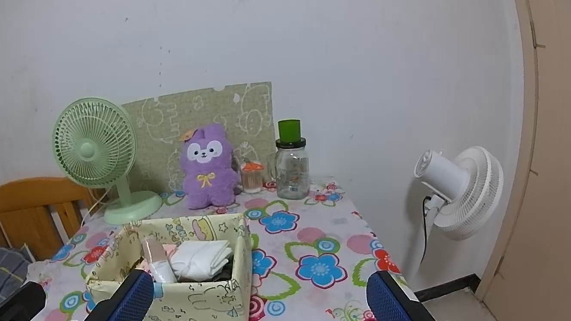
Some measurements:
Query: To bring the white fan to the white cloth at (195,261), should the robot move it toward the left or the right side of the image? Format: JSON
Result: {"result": "left"}
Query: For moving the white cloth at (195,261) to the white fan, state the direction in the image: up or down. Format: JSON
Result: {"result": "up"}
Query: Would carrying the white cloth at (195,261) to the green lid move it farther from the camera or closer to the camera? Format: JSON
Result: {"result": "farther"}
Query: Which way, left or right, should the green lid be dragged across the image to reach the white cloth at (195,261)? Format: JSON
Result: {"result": "left"}
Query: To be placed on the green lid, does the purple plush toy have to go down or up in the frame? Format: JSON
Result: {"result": "up"}
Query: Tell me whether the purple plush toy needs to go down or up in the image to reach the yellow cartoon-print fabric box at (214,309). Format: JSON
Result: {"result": "down"}
